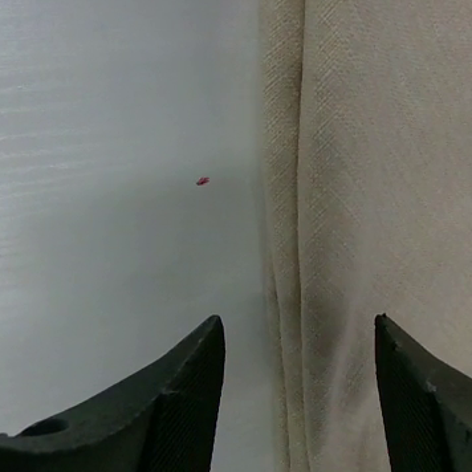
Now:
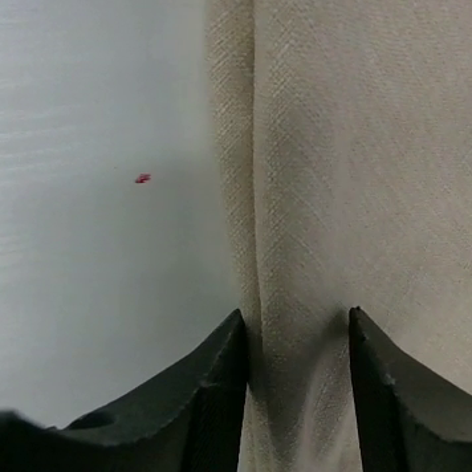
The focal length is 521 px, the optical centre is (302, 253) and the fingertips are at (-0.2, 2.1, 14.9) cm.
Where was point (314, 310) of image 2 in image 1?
[347, 293]
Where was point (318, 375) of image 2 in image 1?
[347, 352]
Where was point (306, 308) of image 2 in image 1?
[340, 291]
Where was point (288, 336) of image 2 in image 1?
[323, 314]
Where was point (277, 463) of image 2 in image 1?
[310, 427]
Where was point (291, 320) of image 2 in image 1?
[325, 300]
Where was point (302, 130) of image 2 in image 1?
[340, 140]
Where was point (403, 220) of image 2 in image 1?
[426, 221]
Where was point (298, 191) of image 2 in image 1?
[335, 191]
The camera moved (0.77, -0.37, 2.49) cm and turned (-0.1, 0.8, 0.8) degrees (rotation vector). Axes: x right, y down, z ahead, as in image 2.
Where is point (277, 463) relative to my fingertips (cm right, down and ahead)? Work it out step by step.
In image 1: (310, 427)
Lens distortion: small
Without the rotation = (310, 427) rotated by (0.1, -0.8, -0.8) degrees = (305, 426)
Disparity in y = 426 − 463 = -37 px
Pixels from centre = 426 − 253 = 173 px
Depth = (focal length × move down − pixels from centre × move ahead) / disparity = (521 × (-0.37) − 173 × 2.49) / (-37) = (-192.77 − 430.77) / (-37) = -623.54 / (-37) = 16.9 cm
Right of the camera = (x − centre x) × depth / focal length = (277 − 302) × 16.9 / 521 = -0.8 cm
Down from the camera = (y − centre y) × depth / focal length = (463 − 253) × 16.9 / 521 = 6.8 cm
From the fingertips = (right, down, depth) − fingertips = (-0.8, 6.8, 16.9) − (-0.2, 2.1, 14.9) = (-0.6, 4.7, 2.0) cm
Between the fingers? no
